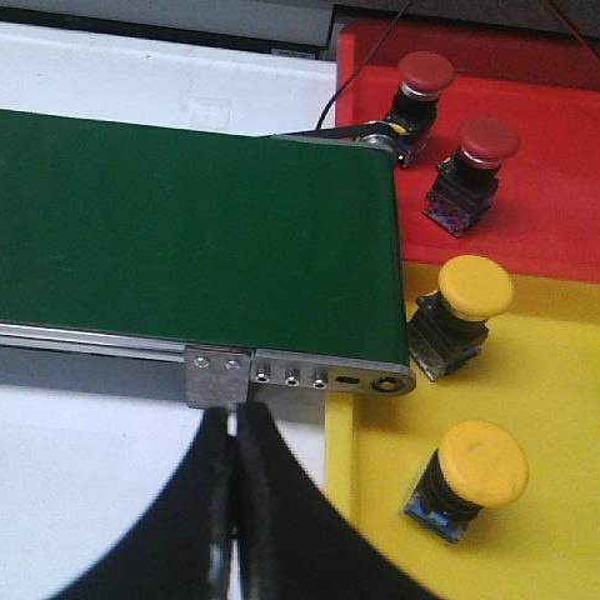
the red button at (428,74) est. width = 3.5 centimetres
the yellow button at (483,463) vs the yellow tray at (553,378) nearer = the yellow button
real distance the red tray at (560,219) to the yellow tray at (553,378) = 13.3 centimetres
